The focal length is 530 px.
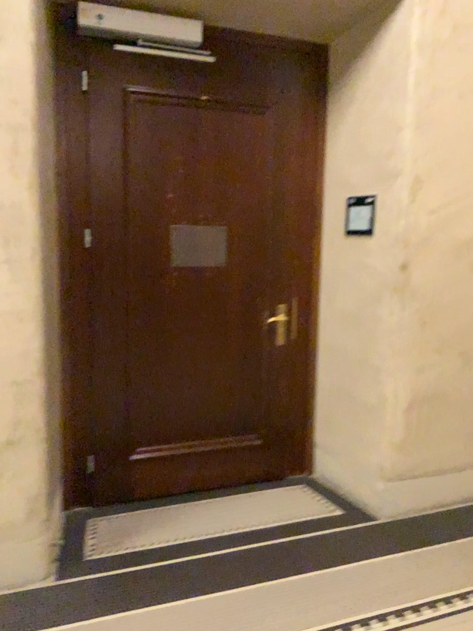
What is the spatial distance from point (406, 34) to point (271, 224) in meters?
1.13

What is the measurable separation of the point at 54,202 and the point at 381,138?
1.66 meters

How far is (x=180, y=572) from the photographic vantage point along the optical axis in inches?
91.9

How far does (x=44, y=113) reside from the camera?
2496 millimetres

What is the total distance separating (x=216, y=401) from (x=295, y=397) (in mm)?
514

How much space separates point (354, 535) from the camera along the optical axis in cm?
266

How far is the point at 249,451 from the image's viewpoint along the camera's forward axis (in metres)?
3.16

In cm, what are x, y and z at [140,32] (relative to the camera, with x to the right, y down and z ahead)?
(-46, -134, 252)

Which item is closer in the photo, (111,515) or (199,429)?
(111,515)

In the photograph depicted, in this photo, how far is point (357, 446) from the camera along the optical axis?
2.93 meters

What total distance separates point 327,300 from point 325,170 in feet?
2.46

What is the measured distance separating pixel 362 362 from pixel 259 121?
1430 millimetres

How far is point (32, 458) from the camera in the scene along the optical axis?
2.22 meters

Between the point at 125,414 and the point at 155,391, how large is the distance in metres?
0.20

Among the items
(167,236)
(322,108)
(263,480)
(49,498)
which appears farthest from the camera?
(263,480)

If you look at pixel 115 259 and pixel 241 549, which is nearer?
pixel 241 549

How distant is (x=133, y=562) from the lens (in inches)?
94.6

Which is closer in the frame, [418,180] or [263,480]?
[418,180]

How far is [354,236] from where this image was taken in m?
2.87

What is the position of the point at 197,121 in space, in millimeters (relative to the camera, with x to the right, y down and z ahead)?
(-211, -1008, 2764)

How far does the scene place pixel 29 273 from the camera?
208 centimetres

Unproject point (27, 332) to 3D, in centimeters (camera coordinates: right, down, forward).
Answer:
(-83, 8, 210)

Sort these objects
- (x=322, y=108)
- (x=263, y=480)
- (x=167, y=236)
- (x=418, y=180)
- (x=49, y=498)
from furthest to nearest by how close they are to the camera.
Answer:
(x=263, y=480) > (x=322, y=108) > (x=167, y=236) > (x=418, y=180) > (x=49, y=498)
